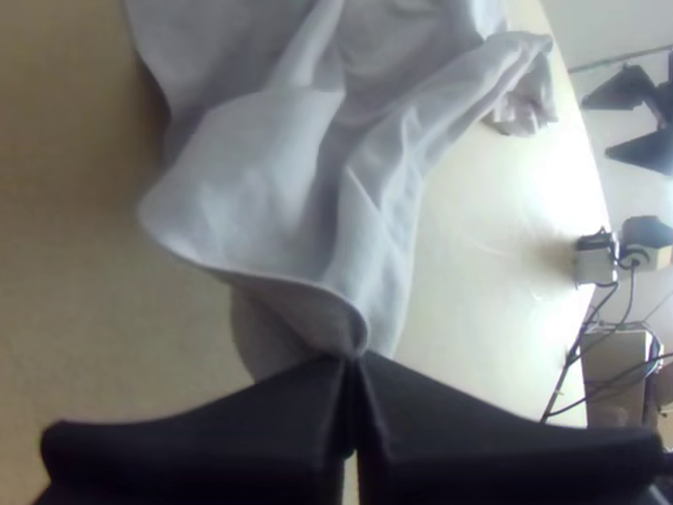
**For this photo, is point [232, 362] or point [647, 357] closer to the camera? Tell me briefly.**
Pretty sure it's point [232, 362].

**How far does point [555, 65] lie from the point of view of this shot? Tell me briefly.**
Depth: 0.699 m.

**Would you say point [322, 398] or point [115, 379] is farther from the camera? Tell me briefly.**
It would be point [115, 379].

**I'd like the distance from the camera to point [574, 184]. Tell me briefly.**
0.667 m from the camera.

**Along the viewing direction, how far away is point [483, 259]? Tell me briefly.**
Maybe 0.409 m.

